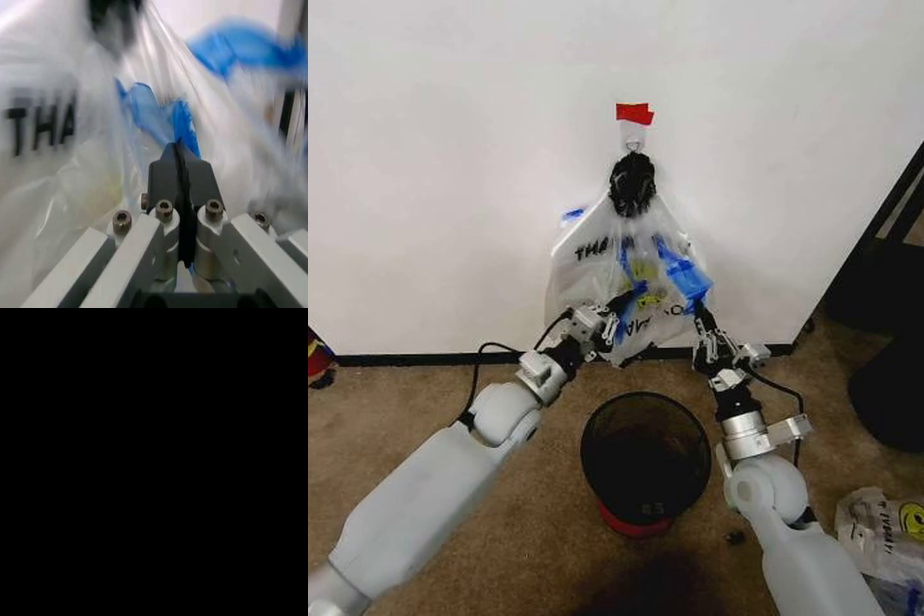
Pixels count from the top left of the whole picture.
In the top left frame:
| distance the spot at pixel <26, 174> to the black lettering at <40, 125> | 1.3 inches |
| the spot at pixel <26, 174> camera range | 6.9 inches |
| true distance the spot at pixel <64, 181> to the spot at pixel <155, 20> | 7.1 inches |
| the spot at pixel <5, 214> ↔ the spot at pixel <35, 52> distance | 3.9 inches |
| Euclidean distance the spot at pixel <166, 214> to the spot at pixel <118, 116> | 7.0 inches |
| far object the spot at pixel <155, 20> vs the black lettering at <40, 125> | the spot at pixel <155, 20> |
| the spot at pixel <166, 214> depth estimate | 3.4 inches |
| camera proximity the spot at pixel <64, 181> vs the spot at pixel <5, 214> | the spot at pixel <5, 214> |
